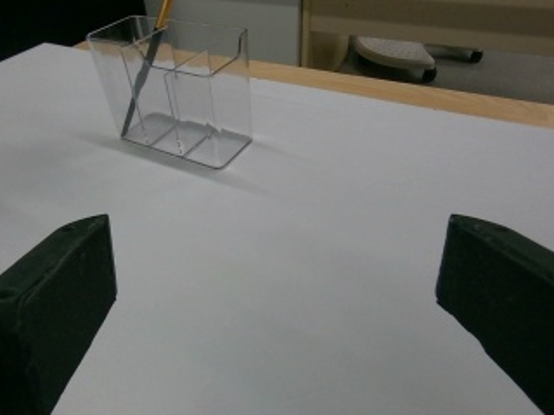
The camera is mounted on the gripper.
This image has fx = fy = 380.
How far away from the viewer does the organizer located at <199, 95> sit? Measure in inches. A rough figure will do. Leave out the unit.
11
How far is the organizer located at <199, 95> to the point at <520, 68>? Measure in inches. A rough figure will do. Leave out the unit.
80
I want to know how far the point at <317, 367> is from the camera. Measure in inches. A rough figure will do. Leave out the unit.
8
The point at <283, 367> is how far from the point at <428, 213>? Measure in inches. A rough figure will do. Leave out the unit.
6
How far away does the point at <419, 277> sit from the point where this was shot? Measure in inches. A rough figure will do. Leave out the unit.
9
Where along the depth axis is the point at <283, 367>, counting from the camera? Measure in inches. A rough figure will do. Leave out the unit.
8
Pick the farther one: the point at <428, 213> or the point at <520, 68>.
point at <520, 68>
